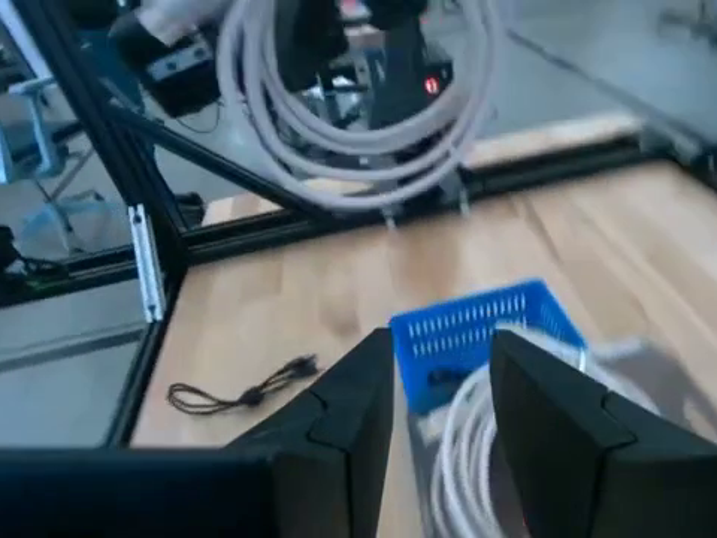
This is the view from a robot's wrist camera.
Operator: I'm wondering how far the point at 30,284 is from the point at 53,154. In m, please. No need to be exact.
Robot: 2.14m
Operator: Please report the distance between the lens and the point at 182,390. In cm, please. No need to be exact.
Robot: 53cm
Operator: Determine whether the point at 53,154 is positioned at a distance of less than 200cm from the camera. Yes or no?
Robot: No
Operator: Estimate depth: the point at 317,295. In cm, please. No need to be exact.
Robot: 60cm
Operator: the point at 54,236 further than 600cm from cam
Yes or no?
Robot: No
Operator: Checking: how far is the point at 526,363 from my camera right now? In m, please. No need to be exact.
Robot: 0.08m
